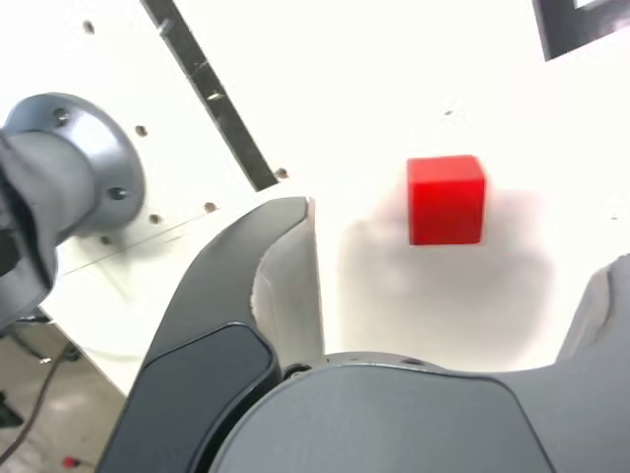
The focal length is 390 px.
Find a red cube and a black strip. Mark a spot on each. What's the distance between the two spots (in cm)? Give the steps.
Red cube: pixel (447, 186), depth ≈ 20.1 cm
Black strip: pixel (171, 25), depth ≈ 22.7 cm
Gap in the image plane ≈ 18.4 cm
Depth gap = 22.7 - 20.1 = 2.6 cm
Total distance = √(gap in the image plane² + depth gap²) = √(18.4² + 2.6²) = 18.6 cm
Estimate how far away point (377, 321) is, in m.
0.310
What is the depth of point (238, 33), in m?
0.222
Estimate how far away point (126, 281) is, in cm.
34.4
